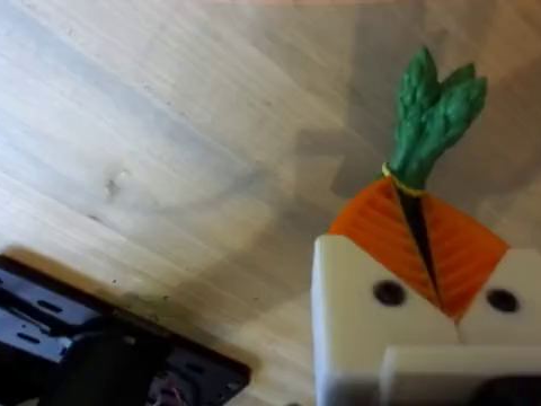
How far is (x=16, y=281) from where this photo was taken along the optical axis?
0.862 feet

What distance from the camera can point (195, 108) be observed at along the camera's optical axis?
21.3 centimetres

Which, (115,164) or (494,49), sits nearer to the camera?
(494,49)

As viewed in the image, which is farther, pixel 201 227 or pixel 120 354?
pixel 120 354

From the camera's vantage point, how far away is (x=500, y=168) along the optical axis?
0.709 ft

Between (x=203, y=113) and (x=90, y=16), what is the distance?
2.56 inches

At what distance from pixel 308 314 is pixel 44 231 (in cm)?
17.3

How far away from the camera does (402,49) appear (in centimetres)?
19.1

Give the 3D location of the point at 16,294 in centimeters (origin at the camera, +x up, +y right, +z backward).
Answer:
(-5.8, -15.9, -26.8)

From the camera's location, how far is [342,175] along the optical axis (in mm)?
225

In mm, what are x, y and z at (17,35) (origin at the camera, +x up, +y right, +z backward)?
(79, -118, -202)

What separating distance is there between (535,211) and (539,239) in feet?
0.070

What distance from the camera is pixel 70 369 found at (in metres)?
0.267

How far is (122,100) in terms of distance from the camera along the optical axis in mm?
214

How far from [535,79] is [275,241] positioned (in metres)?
0.162

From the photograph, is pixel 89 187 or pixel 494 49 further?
pixel 89 187

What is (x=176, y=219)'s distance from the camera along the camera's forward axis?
0.811 ft
